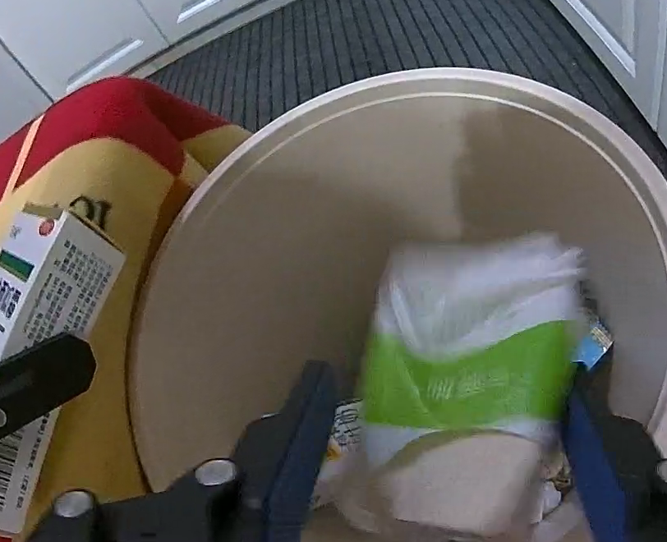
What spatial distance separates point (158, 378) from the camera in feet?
0.771

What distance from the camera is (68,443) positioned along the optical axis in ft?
0.549

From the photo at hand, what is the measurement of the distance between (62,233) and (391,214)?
0.784 ft

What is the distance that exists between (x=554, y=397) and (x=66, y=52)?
5.327 feet

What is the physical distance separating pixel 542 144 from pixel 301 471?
0.210 metres

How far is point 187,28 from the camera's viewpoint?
1.298m

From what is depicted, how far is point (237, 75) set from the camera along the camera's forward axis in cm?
119.0

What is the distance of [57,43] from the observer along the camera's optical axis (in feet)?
4.109

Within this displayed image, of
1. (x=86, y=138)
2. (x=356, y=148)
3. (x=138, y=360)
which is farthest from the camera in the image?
(x=356, y=148)

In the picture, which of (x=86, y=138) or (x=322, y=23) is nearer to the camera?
(x=86, y=138)

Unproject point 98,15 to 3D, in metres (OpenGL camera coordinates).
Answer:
(-0.707, 0.699, -1.209)

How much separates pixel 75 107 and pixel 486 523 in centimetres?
30.9

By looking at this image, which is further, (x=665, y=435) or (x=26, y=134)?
(x=26, y=134)

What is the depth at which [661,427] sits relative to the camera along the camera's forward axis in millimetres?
133

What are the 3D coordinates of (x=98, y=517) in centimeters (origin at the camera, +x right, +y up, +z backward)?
(-4.2, -4.1, -7.3)

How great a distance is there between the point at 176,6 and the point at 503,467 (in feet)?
4.795

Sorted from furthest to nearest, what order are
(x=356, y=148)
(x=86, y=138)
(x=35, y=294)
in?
(x=356, y=148) → (x=86, y=138) → (x=35, y=294)

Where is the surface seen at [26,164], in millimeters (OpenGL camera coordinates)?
(-193, 61, -268)

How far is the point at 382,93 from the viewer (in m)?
0.268

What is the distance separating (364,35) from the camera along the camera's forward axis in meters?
1.064

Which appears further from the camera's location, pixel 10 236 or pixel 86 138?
pixel 86 138

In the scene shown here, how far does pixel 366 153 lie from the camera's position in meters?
0.299

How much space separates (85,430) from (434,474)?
0.140 metres
